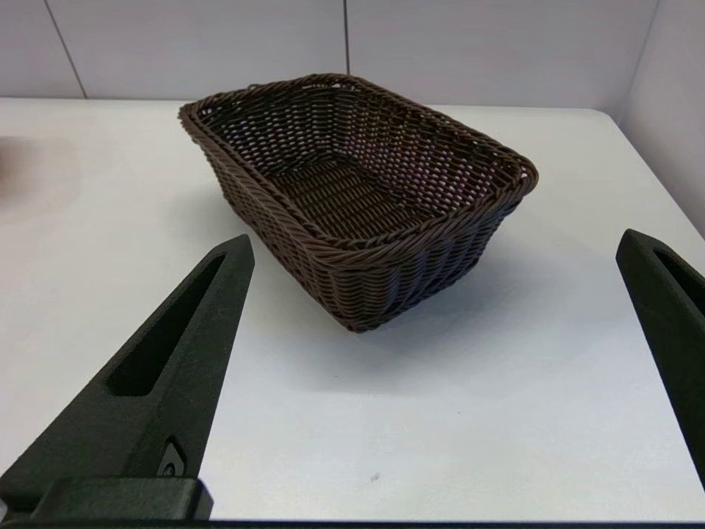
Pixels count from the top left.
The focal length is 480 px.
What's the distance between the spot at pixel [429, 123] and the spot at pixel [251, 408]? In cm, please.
It comes to 27.3 cm.
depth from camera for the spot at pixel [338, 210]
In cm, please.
Roughly 44.7 cm from the viewpoint.
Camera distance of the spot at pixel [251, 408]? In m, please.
The camera is 0.300 m from the spot at pixel [251, 408].
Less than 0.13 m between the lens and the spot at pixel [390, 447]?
Nope
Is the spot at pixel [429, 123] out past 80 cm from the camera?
Nope
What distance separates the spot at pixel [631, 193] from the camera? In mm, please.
Somewhere near 479 mm.
